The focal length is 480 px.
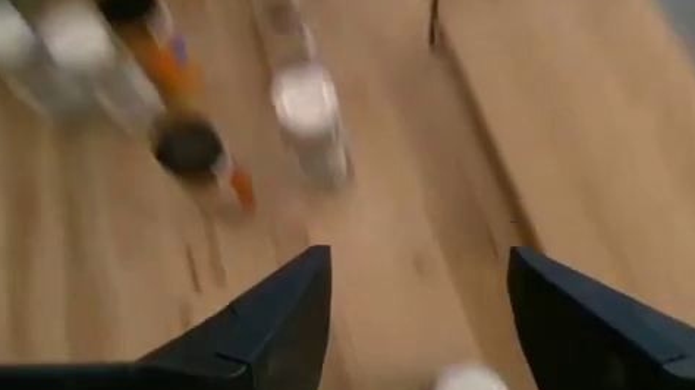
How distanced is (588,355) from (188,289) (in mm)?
369

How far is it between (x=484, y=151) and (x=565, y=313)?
359 mm

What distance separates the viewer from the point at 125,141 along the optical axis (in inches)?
17.59

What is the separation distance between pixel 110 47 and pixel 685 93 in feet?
1.55

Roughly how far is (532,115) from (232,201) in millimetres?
256

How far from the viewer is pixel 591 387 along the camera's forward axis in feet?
0.23

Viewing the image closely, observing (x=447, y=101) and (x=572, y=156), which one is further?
(x=447, y=101)

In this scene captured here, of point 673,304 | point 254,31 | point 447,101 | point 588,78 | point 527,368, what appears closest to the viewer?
point 673,304

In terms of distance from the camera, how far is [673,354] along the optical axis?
0.06 m

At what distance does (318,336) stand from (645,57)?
42.5 cm

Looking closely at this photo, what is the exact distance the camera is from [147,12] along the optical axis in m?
0.39

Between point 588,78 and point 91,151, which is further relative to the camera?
point 91,151

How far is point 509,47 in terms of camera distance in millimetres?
404

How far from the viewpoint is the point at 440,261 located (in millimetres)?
391

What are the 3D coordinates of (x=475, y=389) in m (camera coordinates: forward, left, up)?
(0.259, -0.071, -0.107)

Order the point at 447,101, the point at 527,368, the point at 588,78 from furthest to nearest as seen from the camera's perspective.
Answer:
the point at 447,101 → the point at 588,78 → the point at 527,368

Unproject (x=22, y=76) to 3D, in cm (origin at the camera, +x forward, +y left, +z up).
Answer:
(40.3, 26.6, 9.7)

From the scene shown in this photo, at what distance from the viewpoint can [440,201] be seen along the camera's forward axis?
0.41 metres

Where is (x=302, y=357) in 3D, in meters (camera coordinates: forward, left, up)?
(0.081, 0.007, -0.027)

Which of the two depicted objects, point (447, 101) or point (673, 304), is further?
point (447, 101)

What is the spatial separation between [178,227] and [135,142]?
0.10 m

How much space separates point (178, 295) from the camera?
1.300 ft

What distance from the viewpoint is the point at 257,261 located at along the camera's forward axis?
401 millimetres
